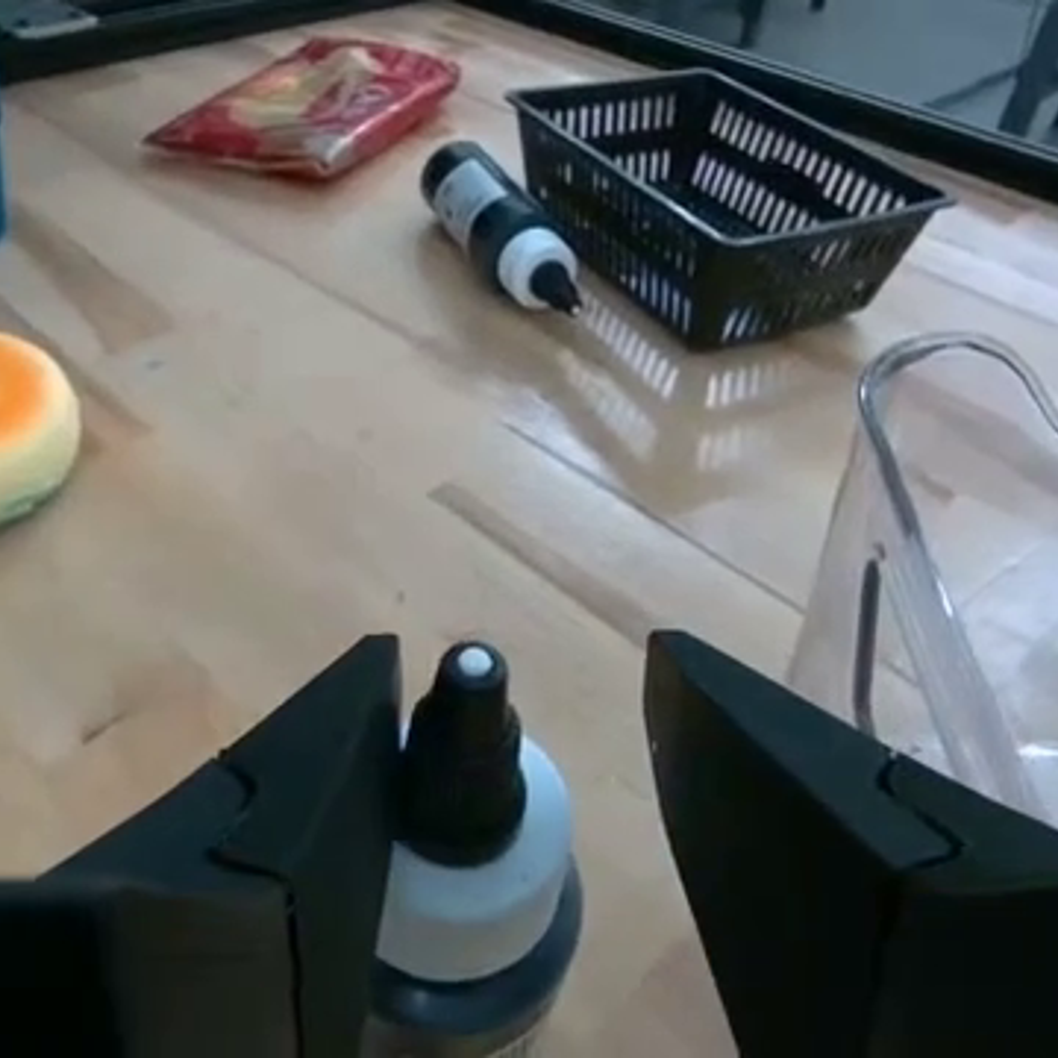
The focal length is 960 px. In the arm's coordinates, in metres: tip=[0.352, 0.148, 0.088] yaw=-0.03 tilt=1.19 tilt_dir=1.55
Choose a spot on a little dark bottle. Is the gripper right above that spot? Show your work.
Little dark bottle: pixel (465, 839)
Going straight down, the gripper lands at: (515, 1035)
Error right in the picture ≈ -0.010 m
Error up in the picture ≈ -0.016 m, after correcting for the viewing angle (in raw pixels, the point is above the landing spot)
Picture right, in the arm's axes = (cos(yaw), sin(yaw)) = (cos(-0.03), sin(-0.03)) = (1.000, -0.030)
Picture up, in the arm's axes = (-sin(yaw), cos(yaw)) = (0.030, 1.000)
Move = error right × picture right + error up × picture up = -0.010 × (1.000, -0.030) + (-0.016) × (0.030, 1.000) = (-0.010, -0.016) m
Goal = tip + move = (0.352, 0.148) + (-0.010, -0.016) = (0.342, 0.132) m
Length of the move = √((-0.010)² + (-0.016)²) = 0.019 m
Lined up (within 0.02 m)? 0.019 < 0.02, so yes
